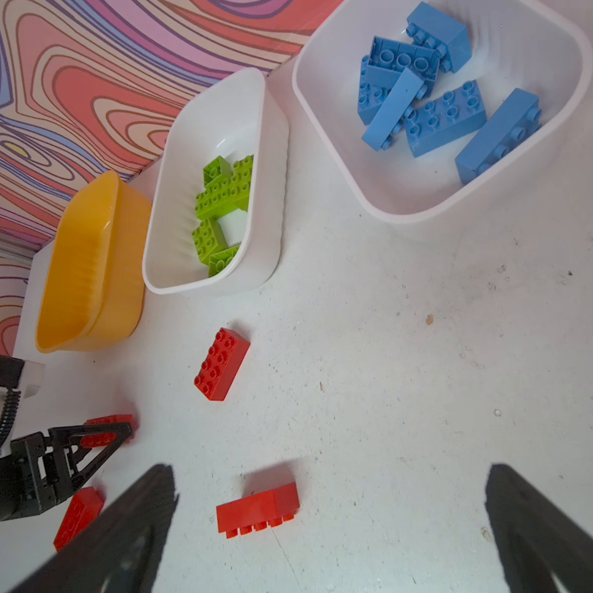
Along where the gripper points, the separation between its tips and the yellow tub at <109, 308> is 31 cm.
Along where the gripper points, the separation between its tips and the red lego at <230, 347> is 22 cm.
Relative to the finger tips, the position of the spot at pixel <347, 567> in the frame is lower.
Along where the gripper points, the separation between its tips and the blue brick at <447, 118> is 25 cm.
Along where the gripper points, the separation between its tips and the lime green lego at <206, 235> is 33 cm.
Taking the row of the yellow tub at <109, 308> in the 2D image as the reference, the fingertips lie below it.
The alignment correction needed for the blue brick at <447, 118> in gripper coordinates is 11 cm to the right and 8 cm up.
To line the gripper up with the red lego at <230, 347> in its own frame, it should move 9 cm to the left and 12 cm down.
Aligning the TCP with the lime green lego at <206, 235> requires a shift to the left.
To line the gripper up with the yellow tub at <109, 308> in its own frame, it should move 27 cm to the left and 12 cm down.
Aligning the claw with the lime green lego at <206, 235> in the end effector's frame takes 14 cm to the left and 4 cm down.
